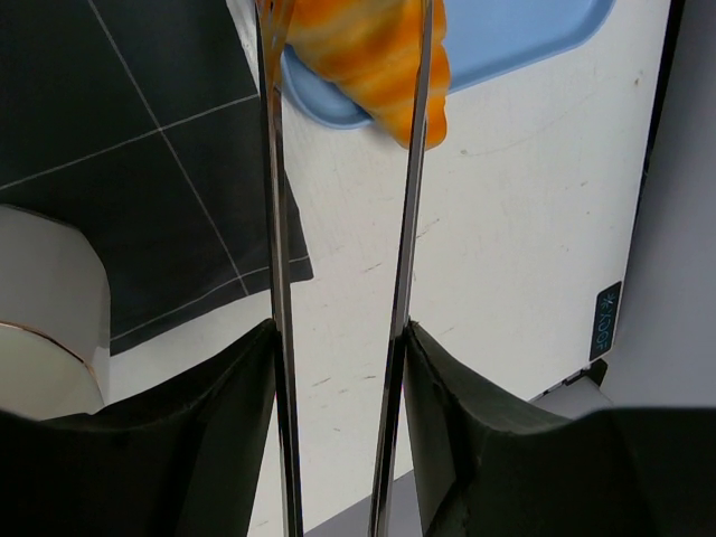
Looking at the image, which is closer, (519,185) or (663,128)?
(519,185)

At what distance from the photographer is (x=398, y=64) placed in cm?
19.5

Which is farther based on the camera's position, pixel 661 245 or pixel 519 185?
pixel 661 245

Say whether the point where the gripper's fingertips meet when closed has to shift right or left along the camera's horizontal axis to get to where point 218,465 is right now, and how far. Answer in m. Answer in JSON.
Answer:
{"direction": "left", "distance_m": 0.021}

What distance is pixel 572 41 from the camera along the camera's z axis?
274 millimetres

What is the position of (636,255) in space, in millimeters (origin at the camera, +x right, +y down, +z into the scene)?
(284, -20, 444)

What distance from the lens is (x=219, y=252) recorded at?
25.8cm

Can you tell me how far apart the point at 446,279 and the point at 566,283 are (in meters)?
0.147

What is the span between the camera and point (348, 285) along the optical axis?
0.313 metres

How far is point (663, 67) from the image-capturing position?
0.349 m

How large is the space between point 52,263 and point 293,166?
0.432ft

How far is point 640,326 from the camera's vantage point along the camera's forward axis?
0.472 metres

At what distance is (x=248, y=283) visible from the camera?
0.899ft

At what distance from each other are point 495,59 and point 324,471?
36.5 cm

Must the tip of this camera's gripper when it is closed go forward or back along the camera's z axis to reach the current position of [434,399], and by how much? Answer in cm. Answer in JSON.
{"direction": "back", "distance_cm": 6.6}

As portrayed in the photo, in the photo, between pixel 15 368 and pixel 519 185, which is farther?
pixel 519 185

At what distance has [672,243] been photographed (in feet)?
1.323

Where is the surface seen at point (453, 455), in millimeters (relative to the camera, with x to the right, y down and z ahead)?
(14, 27, 66)

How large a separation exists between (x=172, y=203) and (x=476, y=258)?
8.98 inches

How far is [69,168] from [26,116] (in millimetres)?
26

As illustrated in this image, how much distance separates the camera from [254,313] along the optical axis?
29.1 cm

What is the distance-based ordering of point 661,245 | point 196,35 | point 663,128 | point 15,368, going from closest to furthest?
point 15,368
point 196,35
point 663,128
point 661,245

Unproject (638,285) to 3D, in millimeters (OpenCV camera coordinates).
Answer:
(294, 11, 456)

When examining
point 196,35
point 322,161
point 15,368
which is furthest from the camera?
point 322,161

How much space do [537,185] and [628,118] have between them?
0.092 metres

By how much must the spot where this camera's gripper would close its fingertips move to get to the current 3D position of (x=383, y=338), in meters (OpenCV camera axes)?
(0.026, 0.034, 0.204)

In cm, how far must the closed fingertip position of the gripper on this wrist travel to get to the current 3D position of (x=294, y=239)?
12.8
